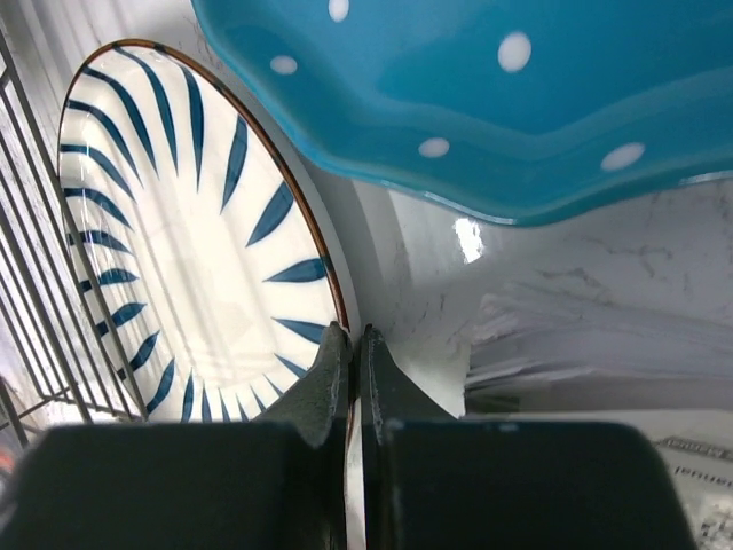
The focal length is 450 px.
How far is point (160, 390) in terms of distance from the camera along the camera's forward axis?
265 millimetres

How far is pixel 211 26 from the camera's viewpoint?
0.395 feet

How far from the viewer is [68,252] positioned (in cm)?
27.0

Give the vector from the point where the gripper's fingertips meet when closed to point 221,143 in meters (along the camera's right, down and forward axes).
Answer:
(-0.050, -0.069, 0.014)

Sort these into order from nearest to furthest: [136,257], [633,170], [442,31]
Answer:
[633,170] → [442,31] → [136,257]

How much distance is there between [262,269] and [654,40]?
0.454ft

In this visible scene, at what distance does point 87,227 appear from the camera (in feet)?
0.824

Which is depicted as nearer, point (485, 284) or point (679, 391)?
point (679, 391)

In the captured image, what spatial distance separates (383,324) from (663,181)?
0.309ft

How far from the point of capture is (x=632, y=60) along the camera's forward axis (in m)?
0.080

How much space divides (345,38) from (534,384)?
96 millimetres

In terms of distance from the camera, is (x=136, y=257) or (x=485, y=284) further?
(x=136, y=257)

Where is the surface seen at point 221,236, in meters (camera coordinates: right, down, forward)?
(-0.059, -0.016, 0.184)

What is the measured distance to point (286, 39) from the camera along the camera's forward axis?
122mm

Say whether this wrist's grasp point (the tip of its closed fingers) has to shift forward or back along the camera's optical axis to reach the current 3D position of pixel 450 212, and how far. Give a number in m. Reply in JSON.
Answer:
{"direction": "back", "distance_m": 0.026}

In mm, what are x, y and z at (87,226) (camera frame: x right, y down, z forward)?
(-156, -28, 251)

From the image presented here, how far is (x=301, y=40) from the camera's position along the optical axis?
0.396 feet

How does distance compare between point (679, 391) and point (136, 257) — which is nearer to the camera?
point (679, 391)

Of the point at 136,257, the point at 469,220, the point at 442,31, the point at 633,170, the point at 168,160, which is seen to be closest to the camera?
the point at 633,170

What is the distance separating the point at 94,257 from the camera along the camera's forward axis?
258 mm

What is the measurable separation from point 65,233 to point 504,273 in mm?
255

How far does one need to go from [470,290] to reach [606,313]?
3.6 centimetres

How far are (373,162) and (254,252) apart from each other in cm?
8.5

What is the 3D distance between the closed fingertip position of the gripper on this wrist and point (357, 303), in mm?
12

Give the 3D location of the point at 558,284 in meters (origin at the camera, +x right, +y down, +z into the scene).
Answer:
(0.048, 0.002, 0.111)

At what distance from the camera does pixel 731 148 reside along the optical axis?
0.067 m

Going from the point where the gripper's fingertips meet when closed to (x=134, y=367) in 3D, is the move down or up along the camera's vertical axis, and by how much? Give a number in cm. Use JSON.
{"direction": "down", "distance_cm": 3.4}
